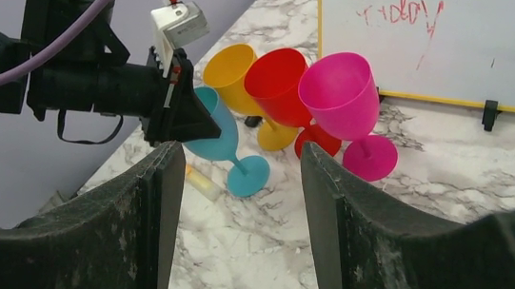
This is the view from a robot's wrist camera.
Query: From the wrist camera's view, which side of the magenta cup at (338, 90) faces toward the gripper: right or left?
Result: Left
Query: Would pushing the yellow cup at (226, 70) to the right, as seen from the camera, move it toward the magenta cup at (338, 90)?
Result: Yes
